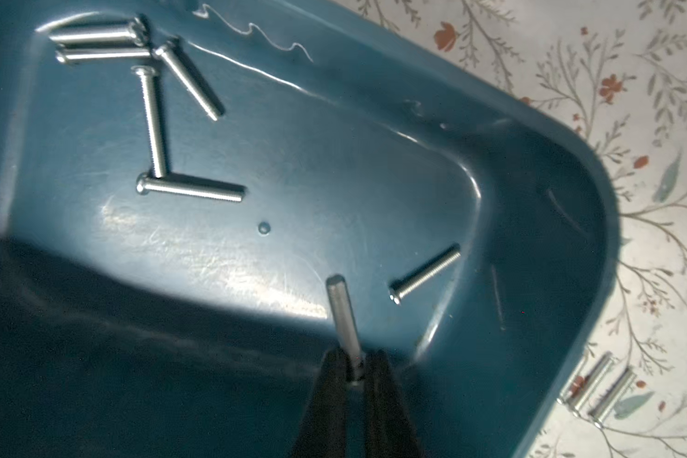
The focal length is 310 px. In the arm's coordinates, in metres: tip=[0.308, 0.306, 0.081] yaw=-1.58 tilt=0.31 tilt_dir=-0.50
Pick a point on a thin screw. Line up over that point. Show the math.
Thin screw: at (402, 290)
Spot straight below the gripper: (360, 360)
Error right in the picture ≈ 0.033 m
Error up in the picture ≈ -0.016 m (as if seen from straight overhead; perspective puts the point's pixel above the landing spot)
Picture right, in the arm's axes = (cos(yaw), sin(yaw)) = (cos(-1.58), sin(-1.58)) = (-0.009, -1.000)
Picture up, in the arm's axes = (-sin(yaw), cos(yaw)) = (1.000, -0.009)
Move = error right × picture right + error up × picture up = 0.033 × (-0.009, -1.000) + (-0.016) × (1.000, -0.009) = (-0.016, -0.033) m
Goal = tip + move = (0.308, 0.306) + (-0.016, -0.033) = (0.292, 0.273) m
Distance to move = √((-0.016)² + (-0.033)²) = 0.037 m
Lined up before the move (within 0.02 m)? 0.037 ≥ 0.02, so no
